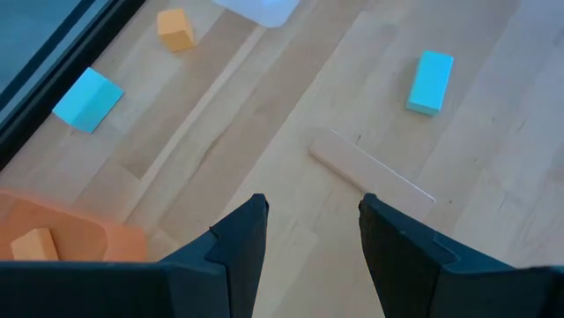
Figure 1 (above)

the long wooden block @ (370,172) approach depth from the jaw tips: 6 in
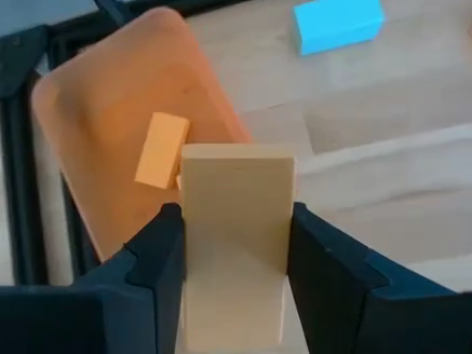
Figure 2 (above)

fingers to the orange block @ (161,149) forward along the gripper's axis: 7 in
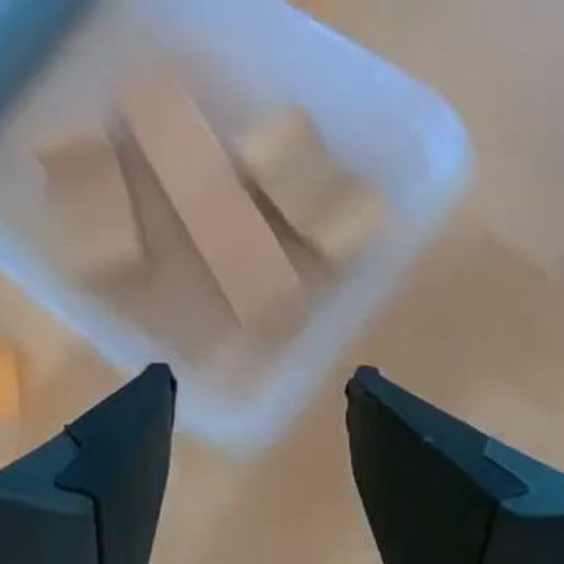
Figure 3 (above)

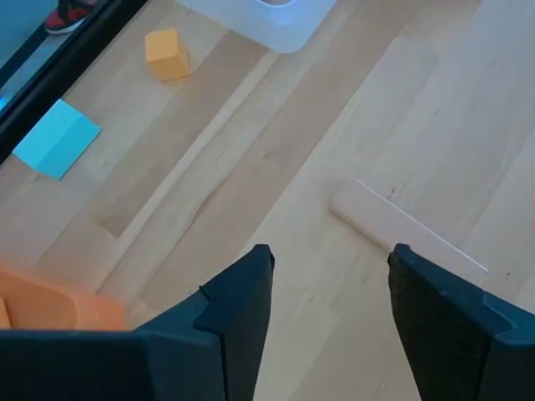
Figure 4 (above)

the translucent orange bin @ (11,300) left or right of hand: left
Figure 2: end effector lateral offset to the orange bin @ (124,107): 3 in to the left
